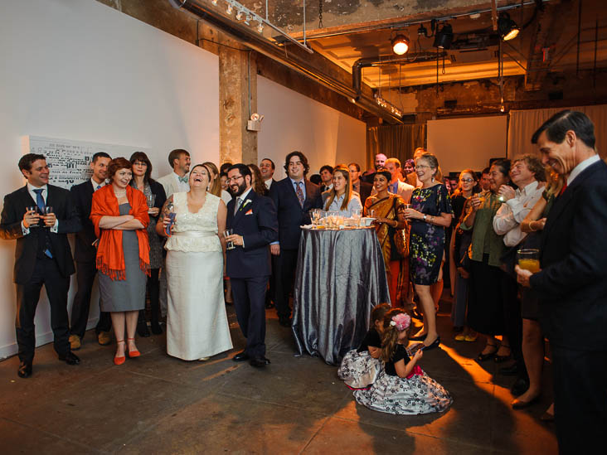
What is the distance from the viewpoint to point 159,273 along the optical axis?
15.6 feet

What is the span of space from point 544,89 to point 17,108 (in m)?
12.7

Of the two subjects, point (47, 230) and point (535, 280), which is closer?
point (535, 280)

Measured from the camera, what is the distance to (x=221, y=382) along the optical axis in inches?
132

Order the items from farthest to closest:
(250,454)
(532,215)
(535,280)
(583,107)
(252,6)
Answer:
(583,107) → (252,6) → (532,215) → (250,454) → (535,280)

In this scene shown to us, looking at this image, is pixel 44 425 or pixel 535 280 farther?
pixel 44 425

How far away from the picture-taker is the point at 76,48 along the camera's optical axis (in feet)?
14.6

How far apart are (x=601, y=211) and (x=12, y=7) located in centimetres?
456

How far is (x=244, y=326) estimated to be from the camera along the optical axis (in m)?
3.83

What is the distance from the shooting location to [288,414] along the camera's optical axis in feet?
9.36

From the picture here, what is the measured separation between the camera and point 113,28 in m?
4.84

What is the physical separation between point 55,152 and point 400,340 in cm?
348

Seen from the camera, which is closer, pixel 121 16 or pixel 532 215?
pixel 532 215

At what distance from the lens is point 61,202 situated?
361 cm

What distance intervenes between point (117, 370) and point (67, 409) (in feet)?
2.18

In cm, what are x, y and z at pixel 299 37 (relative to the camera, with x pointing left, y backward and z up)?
(6, -651, 270)

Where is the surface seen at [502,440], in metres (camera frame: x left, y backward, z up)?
(-1.10, -2.57, -1.18)

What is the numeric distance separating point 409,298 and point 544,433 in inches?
112

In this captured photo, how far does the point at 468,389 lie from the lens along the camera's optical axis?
128 inches

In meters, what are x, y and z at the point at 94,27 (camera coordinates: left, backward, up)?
(2.14, -4.63, 2.05)

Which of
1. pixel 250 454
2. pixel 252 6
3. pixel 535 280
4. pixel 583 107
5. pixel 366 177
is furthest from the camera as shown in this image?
pixel 583 107

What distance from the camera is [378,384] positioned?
2993 mm

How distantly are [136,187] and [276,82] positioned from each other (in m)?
4.82
